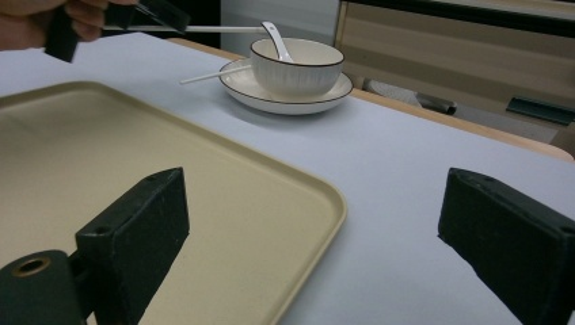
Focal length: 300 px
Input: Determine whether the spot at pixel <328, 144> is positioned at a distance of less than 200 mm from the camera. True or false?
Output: false
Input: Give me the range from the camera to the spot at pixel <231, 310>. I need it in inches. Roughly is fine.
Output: ~6 in
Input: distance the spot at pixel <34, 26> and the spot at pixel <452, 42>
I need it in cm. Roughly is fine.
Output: ~133 cm
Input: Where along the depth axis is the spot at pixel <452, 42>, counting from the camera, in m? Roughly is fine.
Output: ~1.18 m
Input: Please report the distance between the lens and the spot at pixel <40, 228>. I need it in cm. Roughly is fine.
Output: ~20 cm
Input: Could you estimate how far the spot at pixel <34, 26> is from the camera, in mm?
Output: ~281 mm
